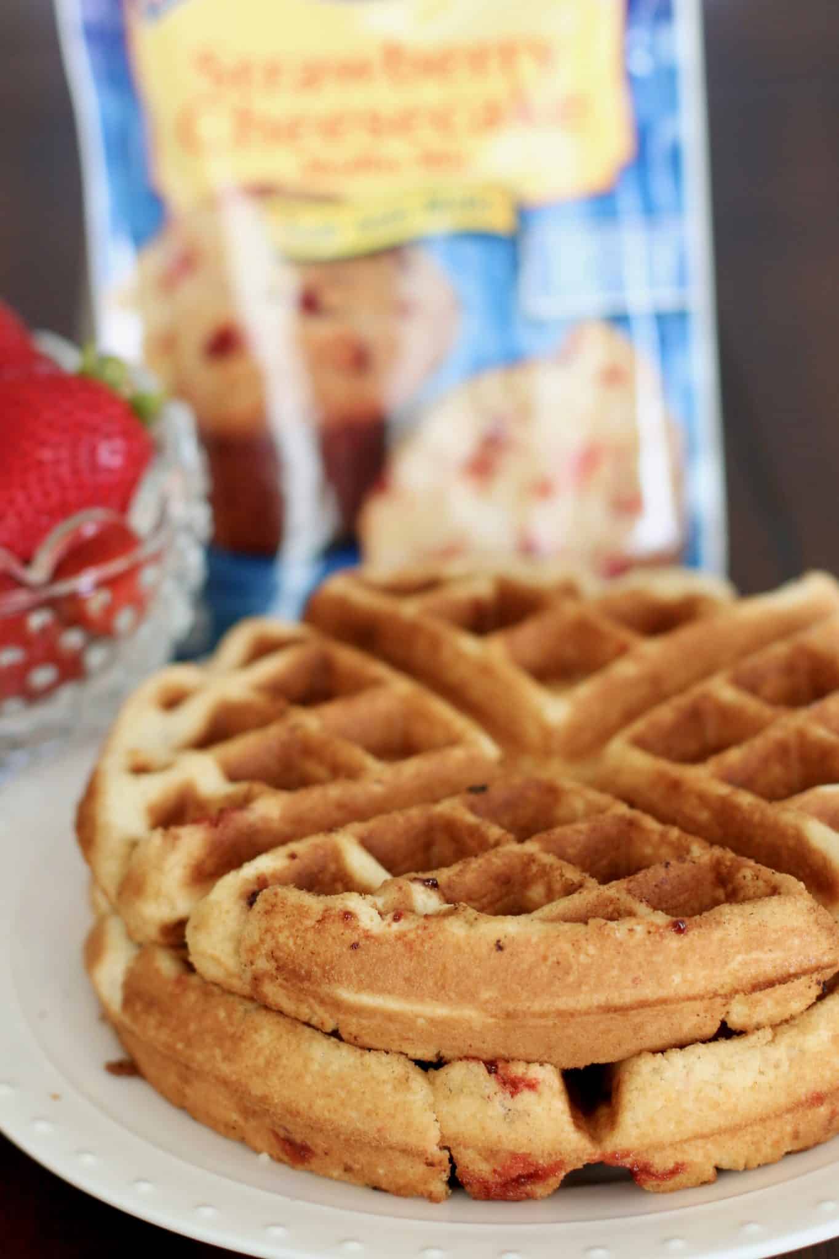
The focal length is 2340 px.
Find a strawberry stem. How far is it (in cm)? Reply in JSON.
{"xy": [120, 382], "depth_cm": 59.5}
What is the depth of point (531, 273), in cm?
66.9
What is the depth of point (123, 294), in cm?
66.6
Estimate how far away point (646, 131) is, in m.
0.659
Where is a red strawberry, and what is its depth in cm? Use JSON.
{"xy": [105, 592], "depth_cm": 56.0}
